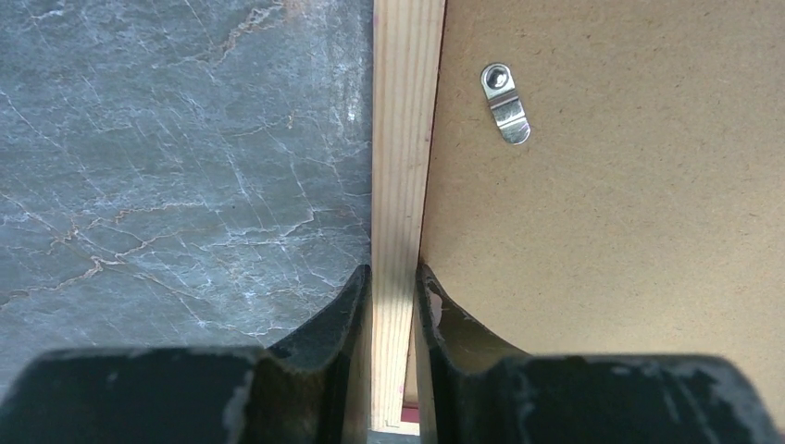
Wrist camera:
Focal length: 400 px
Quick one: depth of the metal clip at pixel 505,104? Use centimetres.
11.6 cm.
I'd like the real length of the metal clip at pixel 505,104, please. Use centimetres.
2.6 cm.
